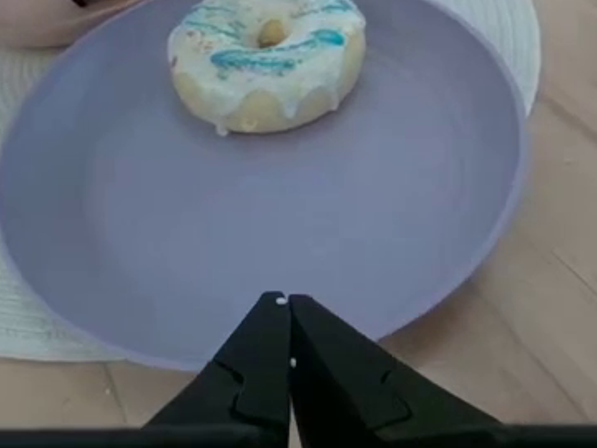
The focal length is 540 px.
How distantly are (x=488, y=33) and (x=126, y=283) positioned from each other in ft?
0.635

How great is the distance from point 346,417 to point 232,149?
163 mm

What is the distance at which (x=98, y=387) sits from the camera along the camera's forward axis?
17.0 cm

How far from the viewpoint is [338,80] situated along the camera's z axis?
0.212 metres

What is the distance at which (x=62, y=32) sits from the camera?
0.255 metres

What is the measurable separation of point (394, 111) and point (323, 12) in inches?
1.93

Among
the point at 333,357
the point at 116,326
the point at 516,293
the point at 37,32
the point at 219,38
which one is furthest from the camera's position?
the point at 37,32

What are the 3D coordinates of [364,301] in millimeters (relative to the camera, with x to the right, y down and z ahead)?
(20, 25, 176)

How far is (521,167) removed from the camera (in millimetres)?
177

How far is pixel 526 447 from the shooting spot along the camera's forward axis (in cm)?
3.8

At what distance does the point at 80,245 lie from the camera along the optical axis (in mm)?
188

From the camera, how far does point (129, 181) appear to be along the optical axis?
0.212m

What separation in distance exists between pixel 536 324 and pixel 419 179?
0.202 feet

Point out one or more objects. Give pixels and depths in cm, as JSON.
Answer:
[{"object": "purple plate", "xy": [367, 204], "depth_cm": 19.9}]

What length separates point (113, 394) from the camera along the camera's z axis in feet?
0.554

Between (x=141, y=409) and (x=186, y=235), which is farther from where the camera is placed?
(x=186, y=235)

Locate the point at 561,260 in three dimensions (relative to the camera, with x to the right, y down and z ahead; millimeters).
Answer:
(86, 12, 190)

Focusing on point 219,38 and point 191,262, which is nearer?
point 191,262
